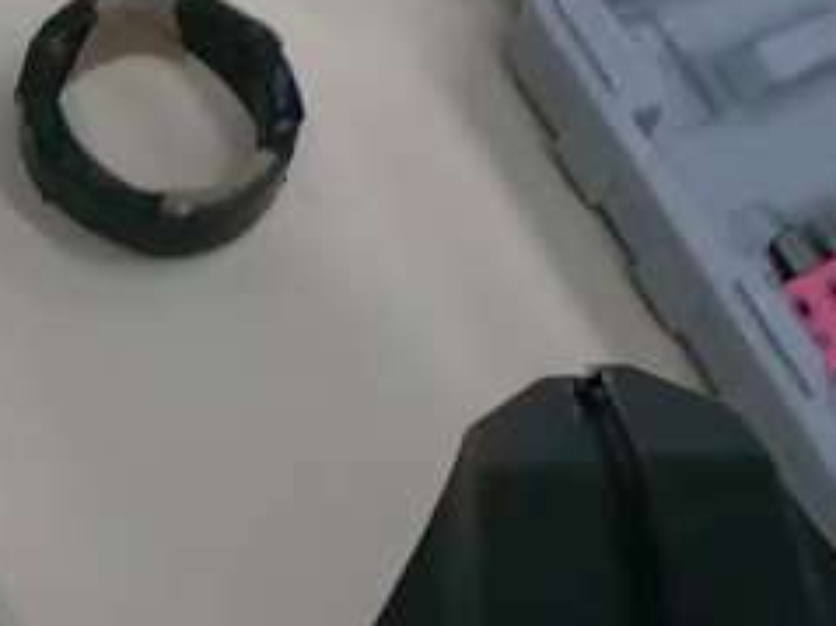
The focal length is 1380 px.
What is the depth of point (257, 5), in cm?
23.5
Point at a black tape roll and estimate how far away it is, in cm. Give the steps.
Position in the image: (127, 15)
Endpoints: (21, 70), (290, 160)
Size in the image = √((290 - 21)² + (160 - 70)²) = 284 px
True size ≈ 4.2 cm
Distance = focal length · true size / size in the image = 1380 · 4.2 / 284 = 20.4 cm
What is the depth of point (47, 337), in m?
0.199
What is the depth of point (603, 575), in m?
0.070
